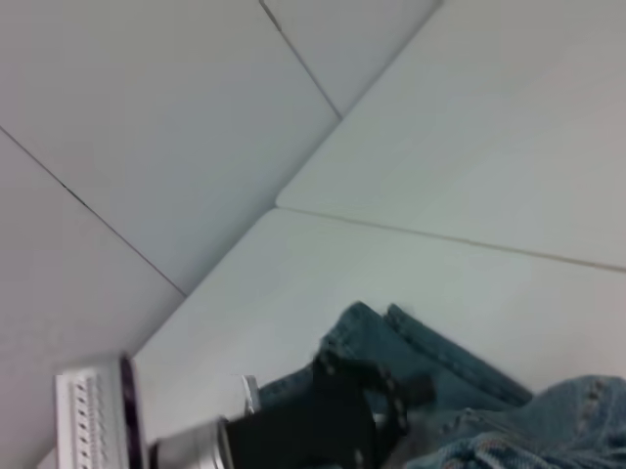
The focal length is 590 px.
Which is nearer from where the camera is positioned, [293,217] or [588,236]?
[588,236]

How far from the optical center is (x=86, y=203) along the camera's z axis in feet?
2.636

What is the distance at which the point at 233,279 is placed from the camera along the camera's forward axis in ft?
2.755

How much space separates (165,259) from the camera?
0.882m

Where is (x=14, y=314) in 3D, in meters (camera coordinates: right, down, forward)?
(-0.395, 0.101, 0.775)

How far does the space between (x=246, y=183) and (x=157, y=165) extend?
0.474 feet

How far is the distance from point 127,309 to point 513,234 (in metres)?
0.558

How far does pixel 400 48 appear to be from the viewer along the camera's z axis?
1.052 meters

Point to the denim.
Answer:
(509, 434)

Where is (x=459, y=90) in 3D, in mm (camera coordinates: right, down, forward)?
(195, -204, 830)

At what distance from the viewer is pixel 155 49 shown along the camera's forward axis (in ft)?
2.672

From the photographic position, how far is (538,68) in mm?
747

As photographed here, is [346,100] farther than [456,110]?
Yes

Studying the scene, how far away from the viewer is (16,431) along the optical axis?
795 millimetres

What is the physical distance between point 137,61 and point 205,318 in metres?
0.360

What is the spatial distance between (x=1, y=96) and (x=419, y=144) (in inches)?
20.70

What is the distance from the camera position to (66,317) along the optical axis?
32.04 inches

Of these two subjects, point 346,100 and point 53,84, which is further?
point 346,100
